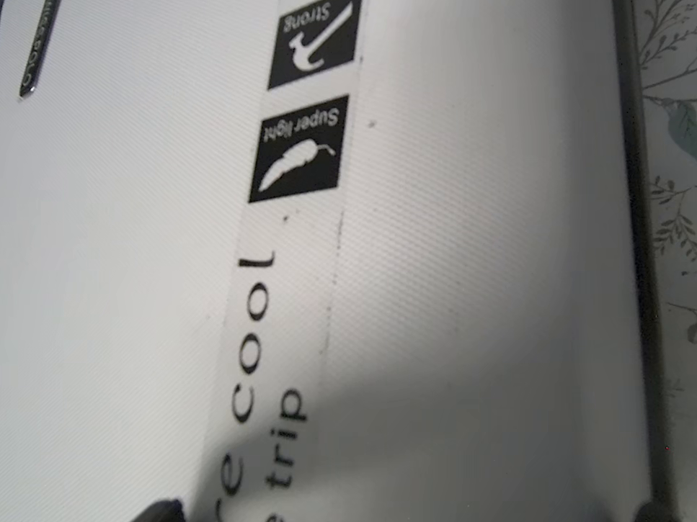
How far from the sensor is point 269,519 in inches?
3.68

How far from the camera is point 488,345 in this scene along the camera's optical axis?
8.3 cm

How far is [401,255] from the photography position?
0.090 meters

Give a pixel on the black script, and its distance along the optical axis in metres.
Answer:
(242, 404), 0.104 metres

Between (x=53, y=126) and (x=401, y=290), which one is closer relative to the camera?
(x=401, y=290)

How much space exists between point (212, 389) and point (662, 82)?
288mm

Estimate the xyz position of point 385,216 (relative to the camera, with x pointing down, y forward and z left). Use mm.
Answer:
(-8, 93, -7)

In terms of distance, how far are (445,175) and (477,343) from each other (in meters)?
0.030

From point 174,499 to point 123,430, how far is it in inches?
1.29

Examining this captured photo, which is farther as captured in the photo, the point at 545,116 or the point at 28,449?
the point at 28,449

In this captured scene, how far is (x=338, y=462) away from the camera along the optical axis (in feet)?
0.289

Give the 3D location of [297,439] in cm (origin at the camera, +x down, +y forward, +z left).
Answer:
(3.1, 9.4, 0.9)

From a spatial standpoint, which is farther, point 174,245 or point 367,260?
point 174,245

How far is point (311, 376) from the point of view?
0.095 meters

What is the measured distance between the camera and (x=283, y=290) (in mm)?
104

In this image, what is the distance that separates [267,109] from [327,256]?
43 millimetres

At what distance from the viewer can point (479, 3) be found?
0.095 metres

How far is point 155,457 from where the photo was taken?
11.7 cm
